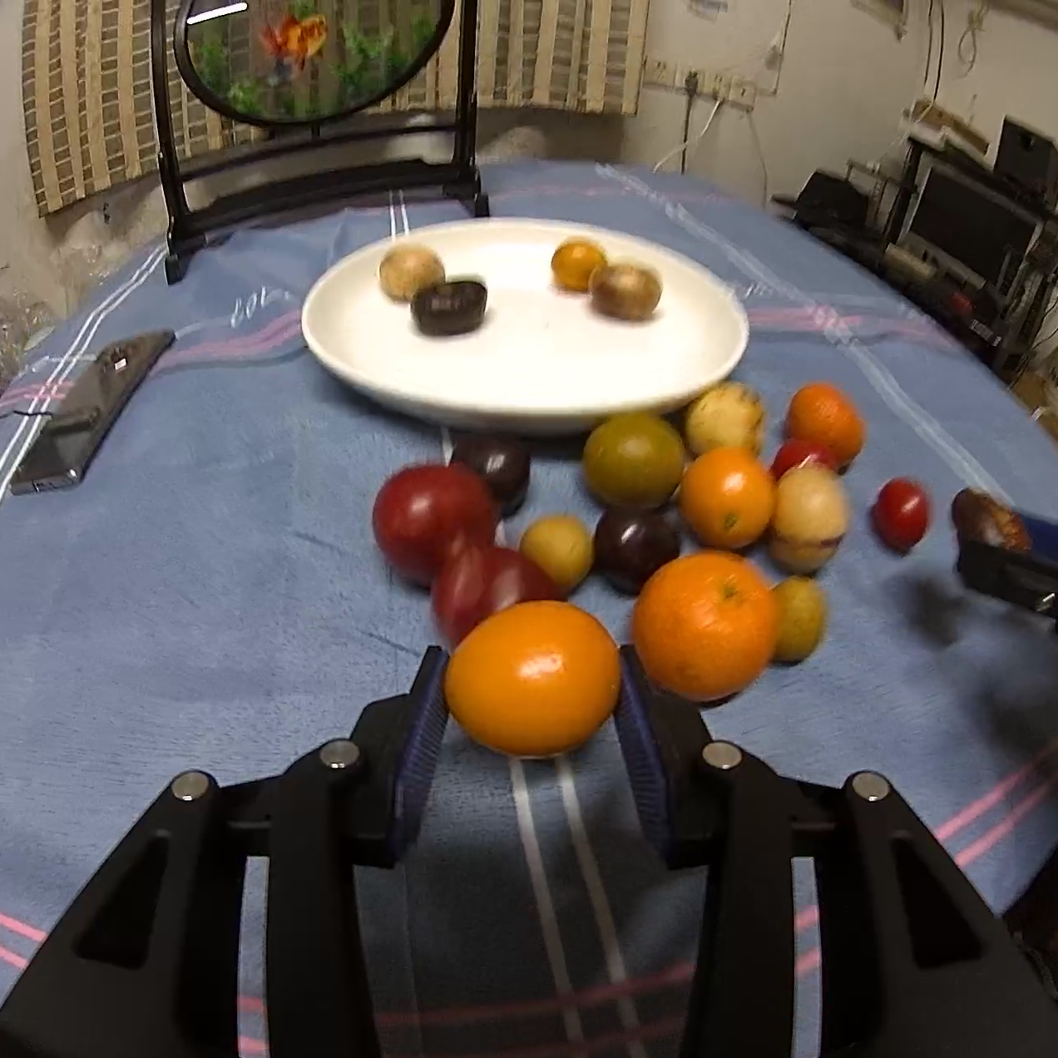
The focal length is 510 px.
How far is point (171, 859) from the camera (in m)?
0.046
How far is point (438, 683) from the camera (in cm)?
10.3
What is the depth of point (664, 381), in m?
0.255
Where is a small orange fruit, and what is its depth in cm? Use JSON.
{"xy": [532, 676], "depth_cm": 9.5}
